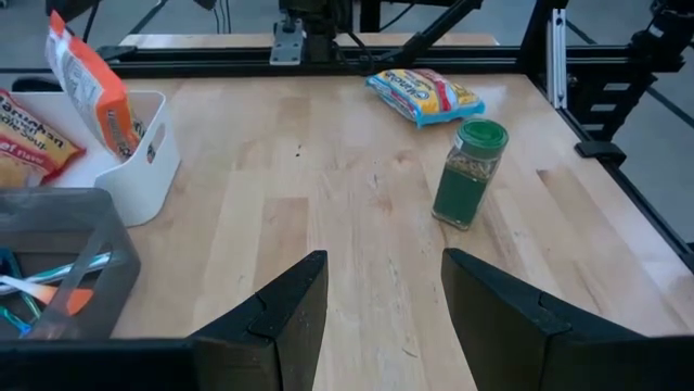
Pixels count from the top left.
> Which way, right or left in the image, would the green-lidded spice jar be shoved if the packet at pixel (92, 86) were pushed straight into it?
right
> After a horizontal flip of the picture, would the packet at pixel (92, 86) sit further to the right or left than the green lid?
right
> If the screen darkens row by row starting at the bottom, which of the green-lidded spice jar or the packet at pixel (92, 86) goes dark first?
the green-lidded spice jar
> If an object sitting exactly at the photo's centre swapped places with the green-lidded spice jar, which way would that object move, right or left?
right
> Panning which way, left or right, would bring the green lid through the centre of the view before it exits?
right
